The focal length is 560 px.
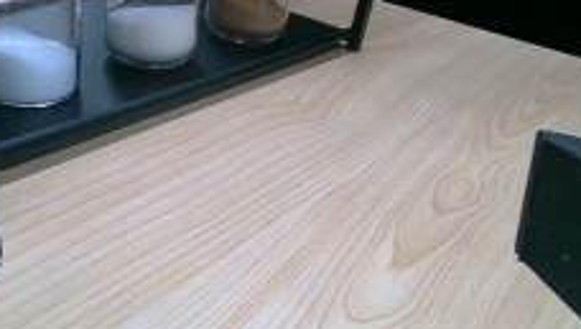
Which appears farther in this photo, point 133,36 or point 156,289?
point 133,36

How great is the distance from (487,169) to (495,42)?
33.0 centimetres

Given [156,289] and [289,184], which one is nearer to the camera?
[156,289]

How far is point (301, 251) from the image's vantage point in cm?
26.1

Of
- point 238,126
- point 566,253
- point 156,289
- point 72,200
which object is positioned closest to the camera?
point 566,253

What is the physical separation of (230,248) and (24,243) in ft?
0.30

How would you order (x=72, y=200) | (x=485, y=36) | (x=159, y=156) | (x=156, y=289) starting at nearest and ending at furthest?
(x=156, y=289), (x=72, y=200), (x=159, y=156), (x=485, y=36)

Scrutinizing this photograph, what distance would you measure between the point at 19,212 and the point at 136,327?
0.09m

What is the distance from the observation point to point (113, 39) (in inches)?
14.98

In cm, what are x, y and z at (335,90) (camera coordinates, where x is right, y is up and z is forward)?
(3.3, 5.8, 43.8)

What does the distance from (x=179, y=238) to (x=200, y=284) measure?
30 mm

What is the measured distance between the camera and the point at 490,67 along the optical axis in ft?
1.83

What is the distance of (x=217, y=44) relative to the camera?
0.45m

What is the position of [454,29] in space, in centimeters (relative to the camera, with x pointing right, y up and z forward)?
(18.9, 15.9, 67.5)

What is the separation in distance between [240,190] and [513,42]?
1.580ft

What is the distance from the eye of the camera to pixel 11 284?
20.5cm

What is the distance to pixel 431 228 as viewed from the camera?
0.30m

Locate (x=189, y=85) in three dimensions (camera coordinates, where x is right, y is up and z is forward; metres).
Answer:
(-0.068, 0.053, 0.364)

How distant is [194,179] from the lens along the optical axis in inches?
11.56

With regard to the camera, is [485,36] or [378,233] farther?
[485,36]

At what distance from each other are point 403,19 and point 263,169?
1.406 feet

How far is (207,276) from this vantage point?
0.23 metres

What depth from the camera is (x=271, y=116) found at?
37.9 cm
